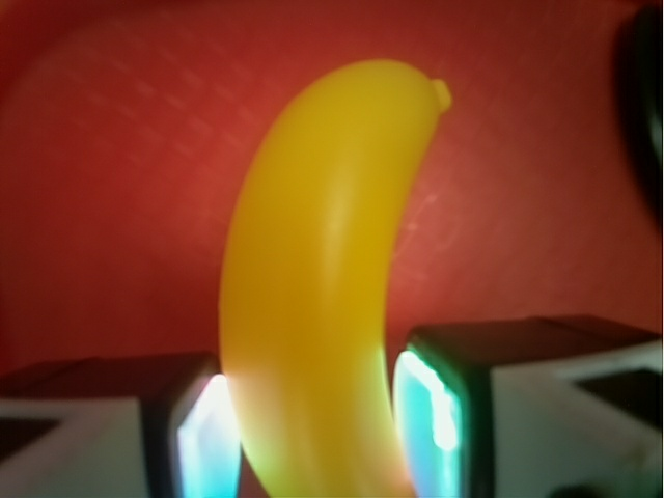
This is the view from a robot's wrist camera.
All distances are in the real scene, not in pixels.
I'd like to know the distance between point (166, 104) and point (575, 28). About 10.9 cm.
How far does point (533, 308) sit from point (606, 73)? About 6.8 cm.
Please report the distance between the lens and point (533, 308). About 8.2 cm.
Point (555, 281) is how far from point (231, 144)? About 8.5 cm.
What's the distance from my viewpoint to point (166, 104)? About 7.7 cm.
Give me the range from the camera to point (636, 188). About 8.4 cm.
